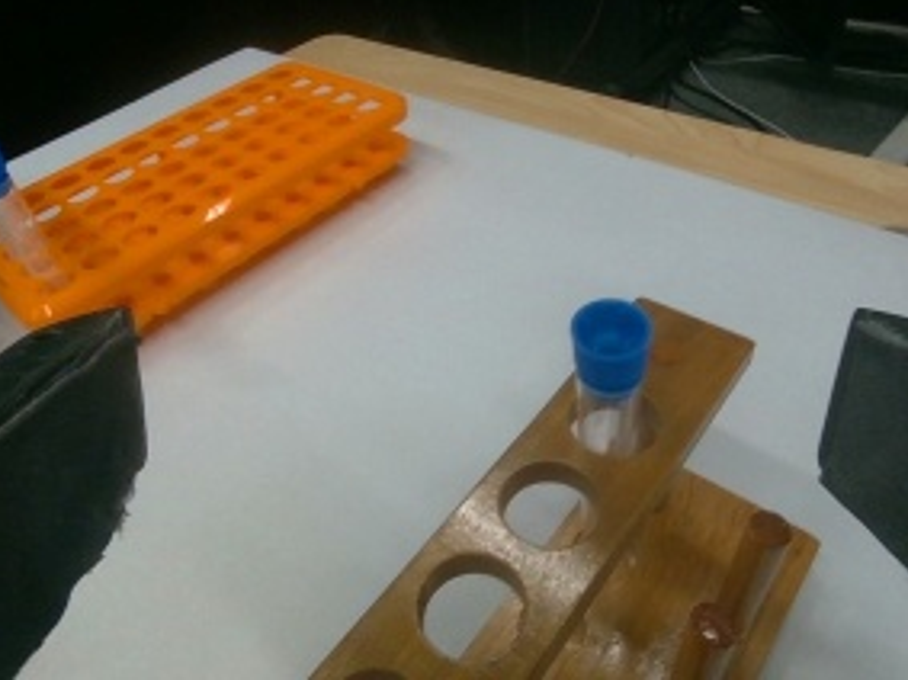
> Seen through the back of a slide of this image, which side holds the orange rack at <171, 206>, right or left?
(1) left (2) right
2
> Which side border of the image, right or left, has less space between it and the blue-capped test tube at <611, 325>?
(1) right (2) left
1
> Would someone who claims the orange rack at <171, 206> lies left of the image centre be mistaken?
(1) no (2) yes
1
